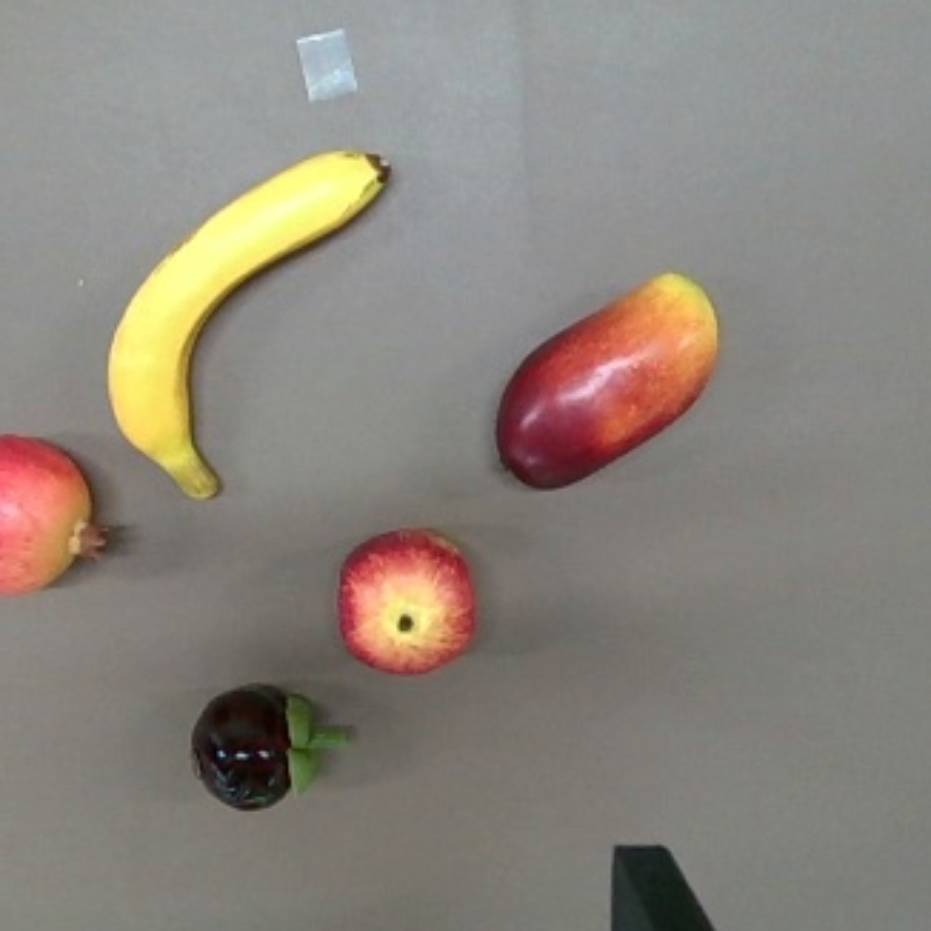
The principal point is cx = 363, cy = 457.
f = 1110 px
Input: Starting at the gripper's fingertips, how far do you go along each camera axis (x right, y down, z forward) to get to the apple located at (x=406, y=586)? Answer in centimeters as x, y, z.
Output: (3.1, -0.2, 35.6)
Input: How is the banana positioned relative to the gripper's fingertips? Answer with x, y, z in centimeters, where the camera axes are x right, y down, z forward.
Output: (-0.7, -18.7, 35.3)
